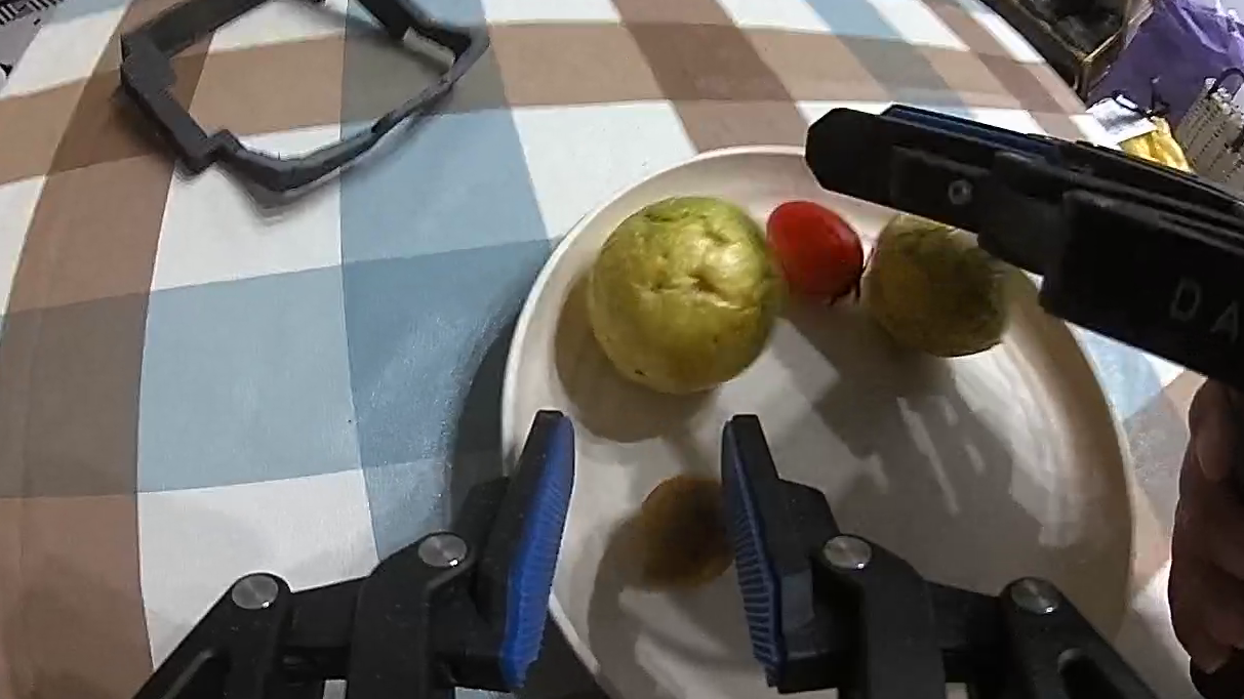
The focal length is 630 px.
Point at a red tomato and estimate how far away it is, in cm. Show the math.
Position in the image: (813, 248)
Opposite edges: (795, 201), (840, 298)
Span in pixels = √((840 − 795)² + (298 − 201)²) = 107 px
True span ≈ 3.7 cm
Distance from the camera = focal length × true span / span in pixels = 630 × 3.7 / 107 = 21.8 cm
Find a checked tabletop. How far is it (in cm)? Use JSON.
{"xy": [255, 342], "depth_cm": 16.8}
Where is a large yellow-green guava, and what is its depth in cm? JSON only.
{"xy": [685, 305], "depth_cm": 15.5}
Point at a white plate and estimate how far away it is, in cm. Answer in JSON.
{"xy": [1057, 528], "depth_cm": 18.2}
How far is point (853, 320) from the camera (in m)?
0.224
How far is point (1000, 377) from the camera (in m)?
0.224
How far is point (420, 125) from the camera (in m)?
0.242
